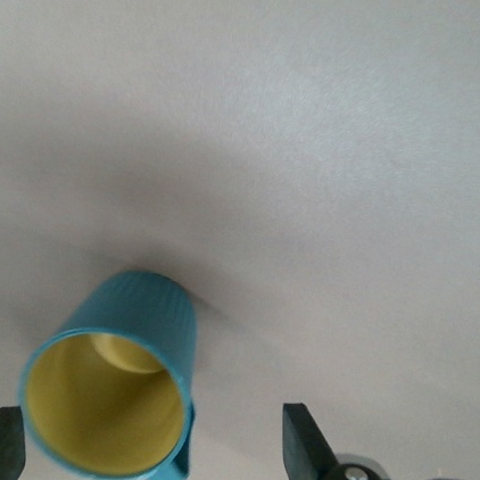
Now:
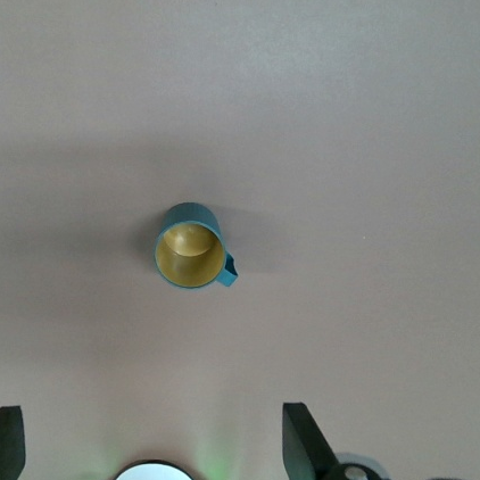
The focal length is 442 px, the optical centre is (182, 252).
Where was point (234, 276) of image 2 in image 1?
[183, 477]
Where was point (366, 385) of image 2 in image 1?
out of view
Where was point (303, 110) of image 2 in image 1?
[448, 198]
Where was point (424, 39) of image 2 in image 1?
out of view
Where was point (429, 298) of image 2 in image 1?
out of view
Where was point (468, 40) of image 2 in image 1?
out of view
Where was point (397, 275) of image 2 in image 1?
out of view
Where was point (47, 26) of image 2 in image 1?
out of view
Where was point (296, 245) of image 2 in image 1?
hidden
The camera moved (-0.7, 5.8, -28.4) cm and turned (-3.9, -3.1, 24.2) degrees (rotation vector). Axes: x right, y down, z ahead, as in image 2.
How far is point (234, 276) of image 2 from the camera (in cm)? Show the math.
Same point in image 1: (183, 477)
Lens distortion: small
Corrected for the turn = (183, 477) rotated by (3.9, 3.1, -24.2) degrees = (290, 418)
Shift in y = 418 − 276 = 142 px
Pixels from centre = 418 − 252 = 166 px
Depth = (focal length × move down − pixels from centre × move ahead) / shift = (442 × 5.8 − 166 × (-28.4)) / 142 = (2563.6 − (-4714.4)) / 142 = 7278 / 142 = 51.3 cm
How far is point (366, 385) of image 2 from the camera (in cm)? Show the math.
Same point in image 1: out of view, so can't triangulate
Estimated depth ≈ 65.1 cm
